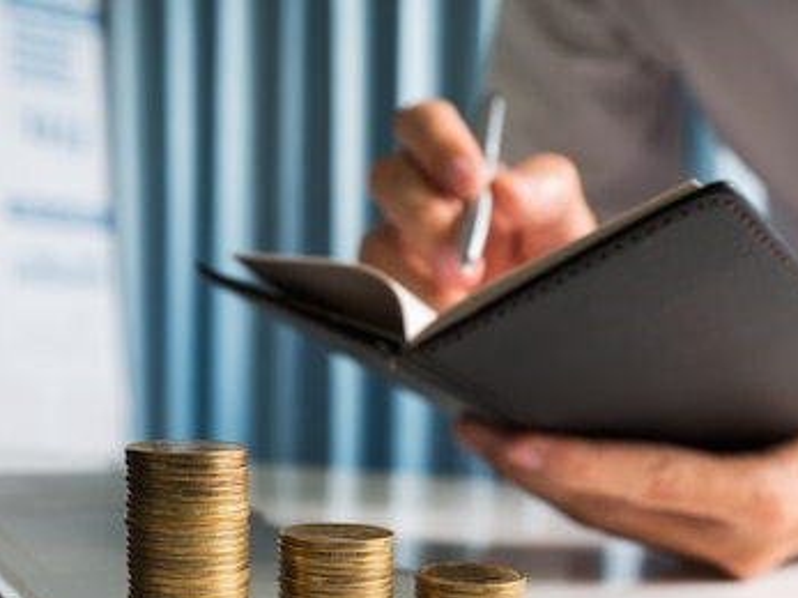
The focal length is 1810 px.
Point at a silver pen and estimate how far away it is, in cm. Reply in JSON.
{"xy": [481, 201], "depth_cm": 68.8}
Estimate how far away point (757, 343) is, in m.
0.53
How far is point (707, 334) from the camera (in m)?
0.53
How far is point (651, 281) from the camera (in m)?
0.50
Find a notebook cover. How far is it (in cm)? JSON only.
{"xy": [642, 336], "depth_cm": 52.8}
